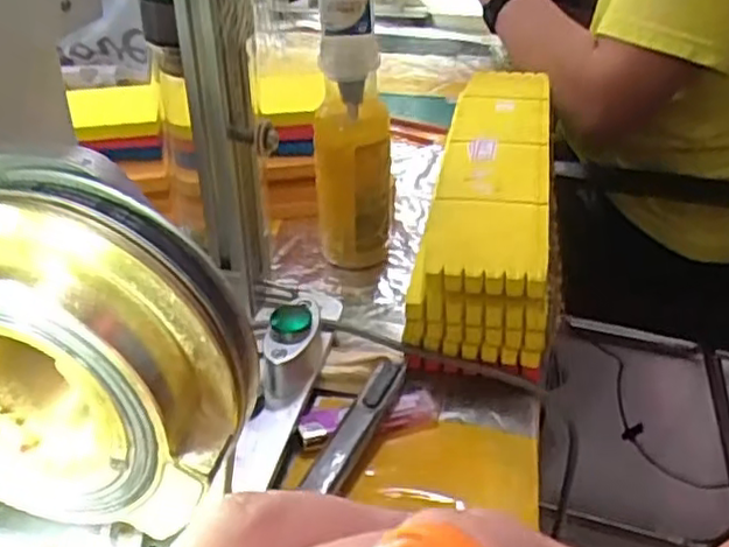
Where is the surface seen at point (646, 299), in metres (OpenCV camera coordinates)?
(0.407, 0.036, 1.102)

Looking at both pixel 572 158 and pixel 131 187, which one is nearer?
pixel 131 187

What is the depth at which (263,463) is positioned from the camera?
1.371 ft

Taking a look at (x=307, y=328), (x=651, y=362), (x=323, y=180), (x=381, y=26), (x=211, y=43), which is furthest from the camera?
(x=651, y=362)

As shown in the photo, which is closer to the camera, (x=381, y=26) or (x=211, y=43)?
(x=211, y=43)

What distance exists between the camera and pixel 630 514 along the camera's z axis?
4.433 feet

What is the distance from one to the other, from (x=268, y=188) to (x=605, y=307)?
66.5 cm

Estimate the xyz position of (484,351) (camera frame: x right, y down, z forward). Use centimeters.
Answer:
(7.1, 4.6, 45.4)

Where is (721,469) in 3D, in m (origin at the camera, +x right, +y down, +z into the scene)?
(0.605, 0.332, 1.312)

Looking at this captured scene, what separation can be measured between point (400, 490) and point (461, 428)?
0.191 ft

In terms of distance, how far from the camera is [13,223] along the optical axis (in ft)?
0.71

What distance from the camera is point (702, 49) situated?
30.05 inches

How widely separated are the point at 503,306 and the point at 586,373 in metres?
0.90

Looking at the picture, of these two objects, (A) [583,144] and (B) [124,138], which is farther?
(A) [583,144]

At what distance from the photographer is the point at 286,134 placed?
0.61 meters

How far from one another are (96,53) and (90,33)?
0.03 m

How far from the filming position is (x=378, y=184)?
0.55 meters

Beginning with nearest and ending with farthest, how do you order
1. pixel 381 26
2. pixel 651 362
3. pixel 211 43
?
1. pixel 211 43
2. pixel 381 26
3. pixel 651 362

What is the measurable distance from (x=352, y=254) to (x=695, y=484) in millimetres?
1018

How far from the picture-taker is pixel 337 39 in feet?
1.59

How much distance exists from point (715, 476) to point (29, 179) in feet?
4.43

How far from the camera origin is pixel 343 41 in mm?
486

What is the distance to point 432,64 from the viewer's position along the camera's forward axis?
3.303 feet
